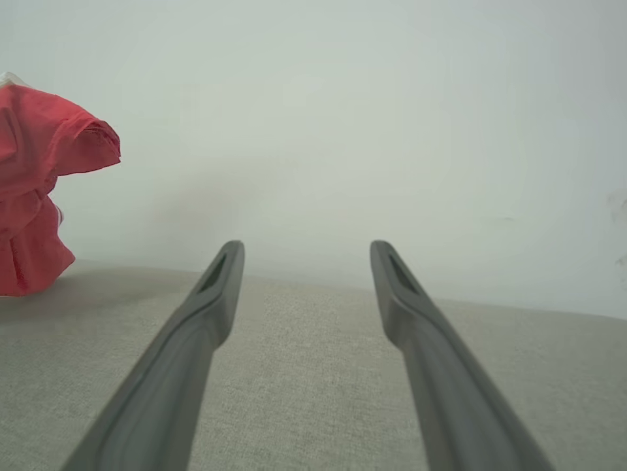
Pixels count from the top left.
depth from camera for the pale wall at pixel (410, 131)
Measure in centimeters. approx. 50.3 centimetres
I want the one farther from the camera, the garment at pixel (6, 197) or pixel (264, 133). pixel (264, 133)
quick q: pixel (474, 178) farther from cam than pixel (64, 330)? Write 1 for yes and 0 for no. 1
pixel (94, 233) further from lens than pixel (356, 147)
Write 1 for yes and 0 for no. 1
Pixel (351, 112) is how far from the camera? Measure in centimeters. approx. 51.2 centimetres
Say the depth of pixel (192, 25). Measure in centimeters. approx. 51.8 centimetres
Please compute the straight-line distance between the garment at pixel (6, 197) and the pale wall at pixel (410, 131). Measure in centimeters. approx. 52.7 centimetres
